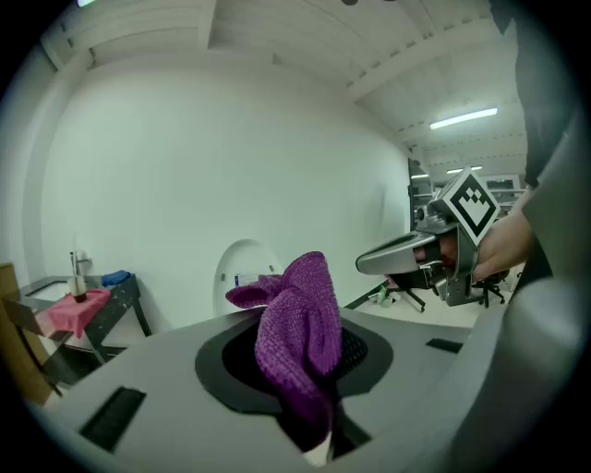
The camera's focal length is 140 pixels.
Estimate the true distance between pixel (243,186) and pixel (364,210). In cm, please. 123.6cm
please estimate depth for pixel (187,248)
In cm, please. 65.0cm
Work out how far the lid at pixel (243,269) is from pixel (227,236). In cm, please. 21.1cm
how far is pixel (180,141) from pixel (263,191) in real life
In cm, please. 59.9cm
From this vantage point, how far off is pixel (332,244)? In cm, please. 118.2cm
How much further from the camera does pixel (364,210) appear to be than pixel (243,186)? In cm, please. 63.4cm
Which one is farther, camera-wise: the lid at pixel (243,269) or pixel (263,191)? Pixel (263,191)
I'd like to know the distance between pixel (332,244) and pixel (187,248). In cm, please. 105.4cm
